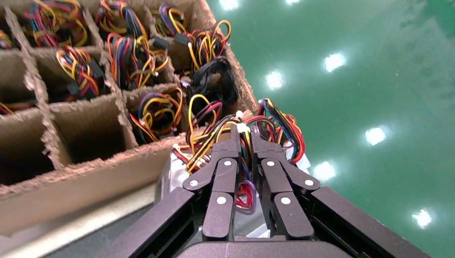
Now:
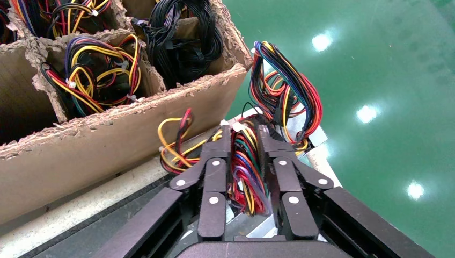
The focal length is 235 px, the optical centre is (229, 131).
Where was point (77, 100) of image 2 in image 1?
[142, 131]
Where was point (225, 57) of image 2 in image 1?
[239, 103]
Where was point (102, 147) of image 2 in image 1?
[156, 162]
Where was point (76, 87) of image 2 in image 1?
[144, 125]
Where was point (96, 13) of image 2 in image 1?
[157, 74]
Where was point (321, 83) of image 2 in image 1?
[326, 106]
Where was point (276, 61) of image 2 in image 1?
[274, 113]
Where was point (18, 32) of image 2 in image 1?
[111, 87]
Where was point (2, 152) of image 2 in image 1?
[108, 164]
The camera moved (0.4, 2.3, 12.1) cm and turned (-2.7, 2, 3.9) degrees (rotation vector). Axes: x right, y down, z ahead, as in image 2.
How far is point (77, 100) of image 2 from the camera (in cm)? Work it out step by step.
In image 1: (142, 131)
Lens distortion: small
Corrected for the turn = (142, 131) rotated by (2.7, -2, -3.9) degrees = (132, 126)
Parallax in x = 132 − 77 = 55 px
Pixels from centre = 132 − 229 = -97 px
Depth = (focal length × move right − pixels from centre × move ahead) / parallax = (235 × 0.4 − (-97) × 12.1) / 55 = (94 − (-1173.7)) / 55 = 1267.7 / 55 = 23.0 cm
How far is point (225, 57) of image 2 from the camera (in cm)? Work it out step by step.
In image 1: (239, 103)
Lens distortion: small
Corrected for the turn = (239, 103) rotated by (2.7, -2, -3.9) degrees = (229, 91)
Parallax in y = 91 − 57 = 34 px
Pixels from centre = 91 − 131 = -40 px
Depth = (focal length × move down − pixels from centre × move ahead) / parallax = (235 × 2.3 − (-40) × 12.1) / 34 = (540.5 − (-484)) / 34 = 1024.5 / 34 = 30.1 cm
